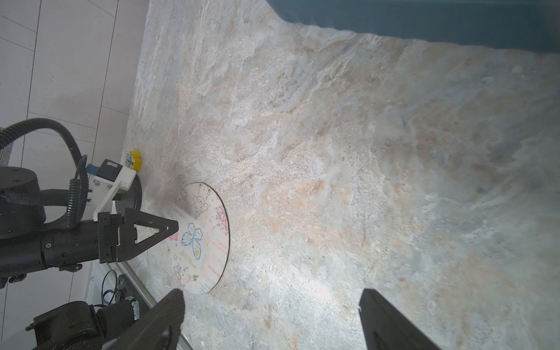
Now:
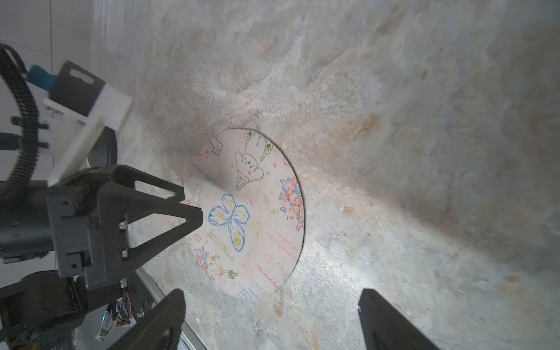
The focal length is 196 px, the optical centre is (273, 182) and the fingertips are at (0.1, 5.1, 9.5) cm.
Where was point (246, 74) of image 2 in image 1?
[243, 150]
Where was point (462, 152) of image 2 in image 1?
[367, 203]
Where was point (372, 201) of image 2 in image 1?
[323, 234]
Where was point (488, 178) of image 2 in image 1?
[381, 218]
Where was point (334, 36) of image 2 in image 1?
[295, 134]
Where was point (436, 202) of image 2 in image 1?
[358, 233]
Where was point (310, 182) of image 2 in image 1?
[286, 222]
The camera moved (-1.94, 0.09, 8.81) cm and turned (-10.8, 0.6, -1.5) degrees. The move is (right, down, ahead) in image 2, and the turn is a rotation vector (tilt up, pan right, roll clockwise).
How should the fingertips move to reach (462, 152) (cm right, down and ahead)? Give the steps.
Same point in image 1: (367, 203)
Lens distortion: small
Without the rotation = (367, 203) rotated by (10.8, -0.6, 1.5) degrees = (364, 168)
Parallax in x = 364 - 462 = -98 px
Pixels from centre = 364 - 273 = 91 px
Depth = (focal length × move right - pixels from centre × move ahead) / parallax = (196 × (-1.94) - 91 × 8.81) / (-98) = (-380.24 - 801.71) / (-98) = -1181.95 / (-98) = 12.1 cm
Right of the camera ≈ 11.8 cm
Down from the camera ≈ -1.7 cm
From the fingertips = (right, down, depth) - fingertips = (11.8, -1.7, 12.1) - (0.1, 5.1, 9.5) = (11.7, -6.8, 2.6) cm
Between the fingers? no
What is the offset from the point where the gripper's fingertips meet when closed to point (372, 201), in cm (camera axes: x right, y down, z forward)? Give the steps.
Same point in image 1: (323, 234)
Lens distortion: small
Without the rotation = (323, 234) rotated by (10.8, -0.6, 1.5) degrees = (318, 197)
Parallax in x = 318 - 372 = -54 px
Pixels from centre = 318 - 273 = 45 px
Depth = (focal length × move right - pixels from centre × move ahead) / parallax = (196 × (-1.94) - 45 × 8.81) / (-54) = (-380.24 - 396.45) / (-54) = -776.69 / (-54) = 14.4 cm
Right of the camera = (x - centre x) × depth / focal length = (372 - 273) × 14.4 / 196 = 7.3 cm
Down from the camera = (y - centre y) × depth / focal length = (201 - 182) × 14.4 / 196 = 1.4 cm
From the fingertips = (right, down, depth) - fingertips = (7.3, 1.4, 14.4) - (0.1, 5.1, 9.5) = (7.2, -3.7, 4.9) cm
Between the fingers? no
